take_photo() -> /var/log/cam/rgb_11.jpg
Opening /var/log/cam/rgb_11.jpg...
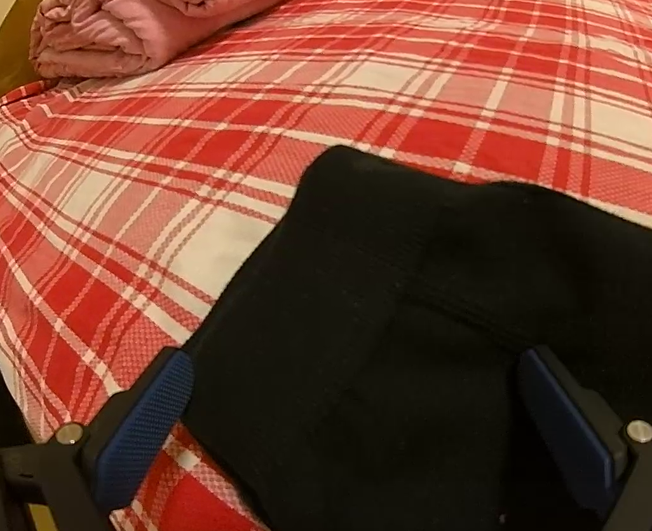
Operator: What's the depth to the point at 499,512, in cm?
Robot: It's about 8.0 centimeters away.
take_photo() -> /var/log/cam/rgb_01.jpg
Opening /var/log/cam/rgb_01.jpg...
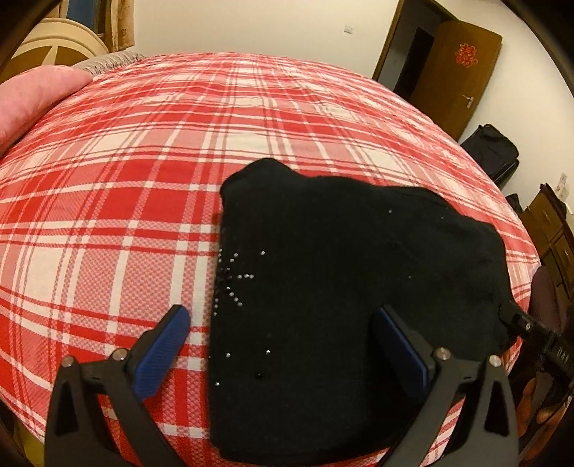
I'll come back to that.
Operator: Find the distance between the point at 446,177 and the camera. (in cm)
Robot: 28.7 centimeters, roughly.
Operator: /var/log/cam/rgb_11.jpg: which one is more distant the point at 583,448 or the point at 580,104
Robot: I'd go with the point at 580,104.
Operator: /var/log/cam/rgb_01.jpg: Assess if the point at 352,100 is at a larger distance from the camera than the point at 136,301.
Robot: Yes.
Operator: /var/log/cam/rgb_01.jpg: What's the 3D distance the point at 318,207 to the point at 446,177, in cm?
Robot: Around 33.0 centimeters, point to point.
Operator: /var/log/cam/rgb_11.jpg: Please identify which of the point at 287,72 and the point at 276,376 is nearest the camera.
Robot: The nearer one is the point at 276,376.
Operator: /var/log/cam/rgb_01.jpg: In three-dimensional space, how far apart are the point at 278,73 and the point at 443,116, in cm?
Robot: ~242.8 centimeters
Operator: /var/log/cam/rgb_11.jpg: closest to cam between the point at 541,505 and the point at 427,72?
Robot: The point at 541,505 is the nearer one.
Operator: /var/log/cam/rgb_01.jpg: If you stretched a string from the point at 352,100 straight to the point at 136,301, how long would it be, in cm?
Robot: Somewhere around 56.4 centimeters.
